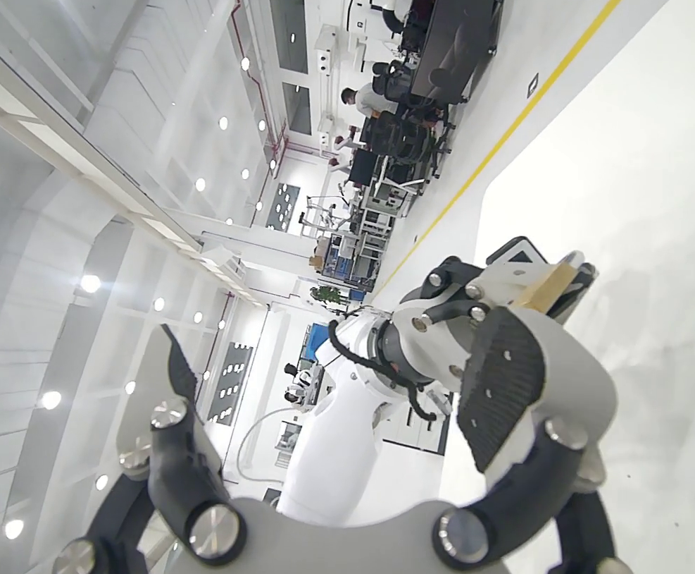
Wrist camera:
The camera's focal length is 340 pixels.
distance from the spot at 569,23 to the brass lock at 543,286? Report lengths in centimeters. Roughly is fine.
Roughly 264cm.
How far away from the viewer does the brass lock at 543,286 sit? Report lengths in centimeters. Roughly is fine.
The brass lock at 543,286 sits about 15cm away.
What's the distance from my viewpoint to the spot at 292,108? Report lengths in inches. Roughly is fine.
I'd say 241in.
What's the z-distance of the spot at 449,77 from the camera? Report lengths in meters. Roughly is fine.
3.47m, roughly.
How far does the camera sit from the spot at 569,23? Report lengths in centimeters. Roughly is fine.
Approximately 195cm.
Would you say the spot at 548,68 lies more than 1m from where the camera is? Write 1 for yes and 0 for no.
1
